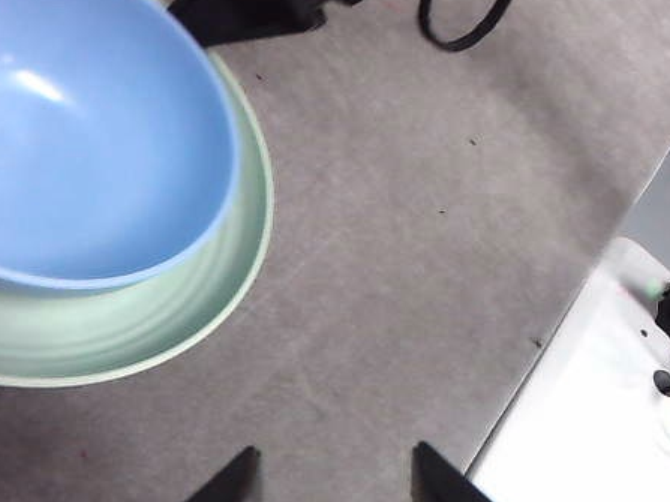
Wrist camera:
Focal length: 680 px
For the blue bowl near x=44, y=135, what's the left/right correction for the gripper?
12.9 centimetres left

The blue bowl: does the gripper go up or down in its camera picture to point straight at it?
Up

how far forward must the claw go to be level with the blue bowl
About 19.8 centimetres

